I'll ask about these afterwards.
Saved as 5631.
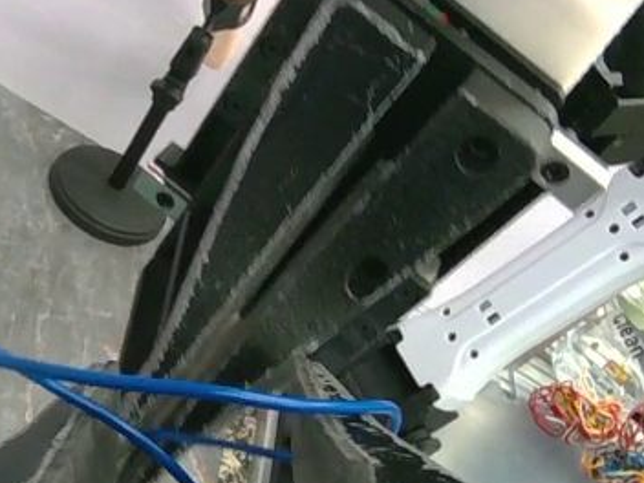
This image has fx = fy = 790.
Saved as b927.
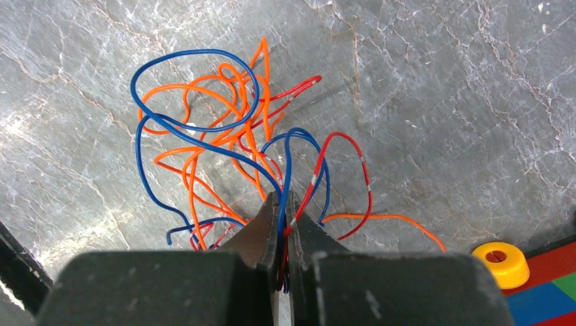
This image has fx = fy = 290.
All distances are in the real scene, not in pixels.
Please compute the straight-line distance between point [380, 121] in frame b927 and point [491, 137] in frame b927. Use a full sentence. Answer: The 3D distance between point [380, 121] in frame b927 and point [491, 137] in frame b927 comes to 6.5 centimeters.
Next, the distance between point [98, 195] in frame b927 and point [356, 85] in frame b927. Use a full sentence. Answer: The actual distance between point [98, 195] in frame b927 and point [356, 85] in frame b927 is close to 17.3 centimeters.
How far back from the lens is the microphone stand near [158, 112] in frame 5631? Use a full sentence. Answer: The distance between the lens and the microphone stand near [158, 112] in frame 5631 is 66.1 centimeters.
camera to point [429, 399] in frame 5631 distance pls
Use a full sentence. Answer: Point [429, 399] in frame 5631 has a depth from the camera of 53.6 centimeters.
